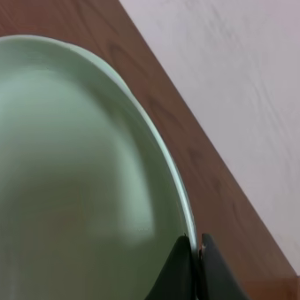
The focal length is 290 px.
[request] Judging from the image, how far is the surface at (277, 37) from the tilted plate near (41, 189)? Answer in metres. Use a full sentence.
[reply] The straight-line distance between the surface at (277, 37) and the tilted plate near (41, 189) is 0.466 metres.
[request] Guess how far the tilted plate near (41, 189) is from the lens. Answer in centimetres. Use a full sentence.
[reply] The tilted plate near (41, 189) lies at roughly 12.6 centimetres from the camera.
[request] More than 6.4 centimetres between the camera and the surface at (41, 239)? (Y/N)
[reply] Y
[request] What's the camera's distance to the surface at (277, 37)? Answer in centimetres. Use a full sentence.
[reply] The surface at (277, 37) is at a depth of 45.6 centimetres.
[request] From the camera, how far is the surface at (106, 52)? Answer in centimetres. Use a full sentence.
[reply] The surface at (106, 52) sits 45.5 centimetres from the camera.
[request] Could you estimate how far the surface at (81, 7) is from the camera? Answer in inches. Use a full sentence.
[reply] The camera is separated from the surface at (81, 7) by 17.5 inches.
